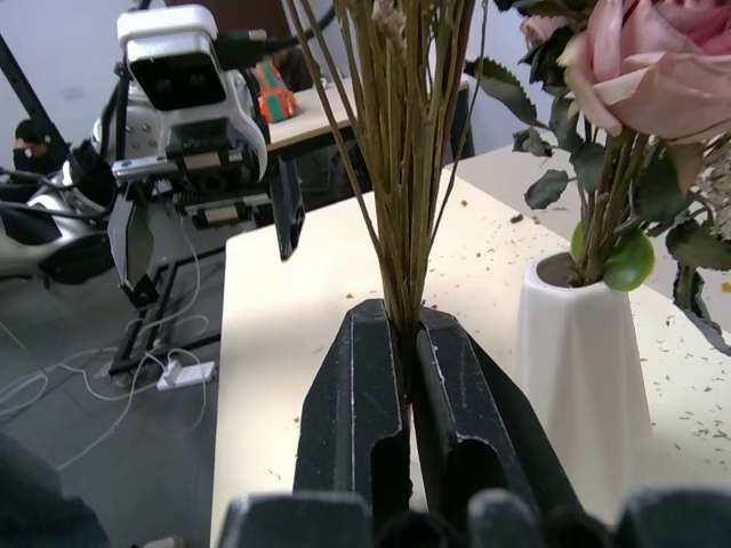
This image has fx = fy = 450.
Quick one: depth of pixel [659, 363]? Round it.
=> It's 32 centimeters away.
Quick one: depth of pixel [591, 195]? Round it.
=> It's 18 centimeters away.
Quick one: depth of pixel [653, 81]? Round it.
=> It's 11 centimeters away.
Quick one: depth of pixel [661, 404]? Round it.
=> It's 29 centimeters away.
Quick one: depth of pixel [147, 80]? Round it.
=> It's 22 centimeters away.
Quick one: depth of pixel [631, 317]? Round it.
=> It's 19 centimeters away.
